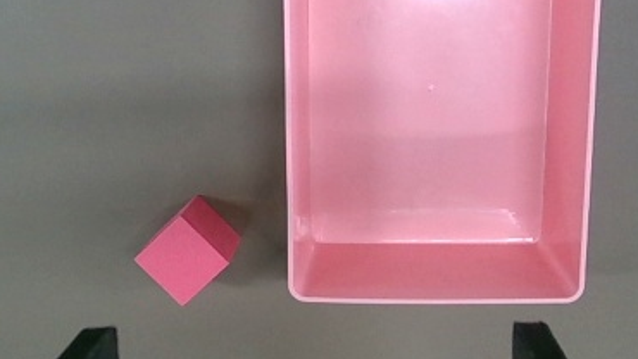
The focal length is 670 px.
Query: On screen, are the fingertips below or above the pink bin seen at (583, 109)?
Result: below
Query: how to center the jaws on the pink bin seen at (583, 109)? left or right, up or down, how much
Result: 7.5 inches to the right, 0.2 inches up
